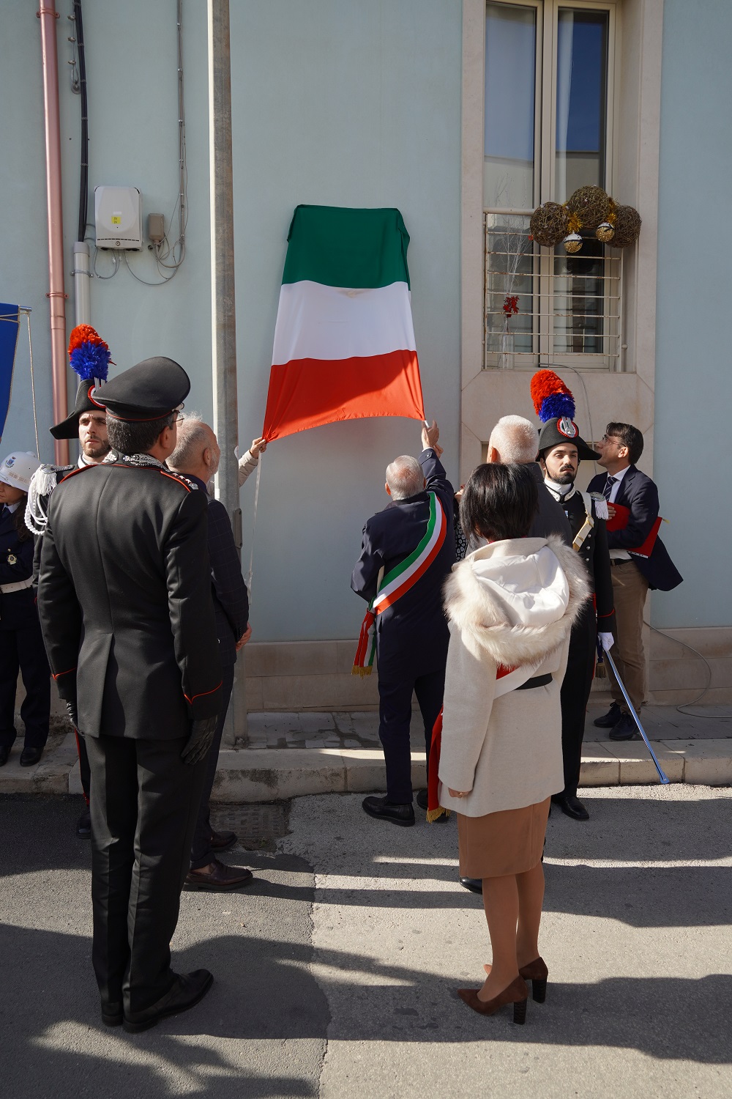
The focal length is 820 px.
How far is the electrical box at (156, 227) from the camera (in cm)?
470.2
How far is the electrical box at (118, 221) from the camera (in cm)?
464.9
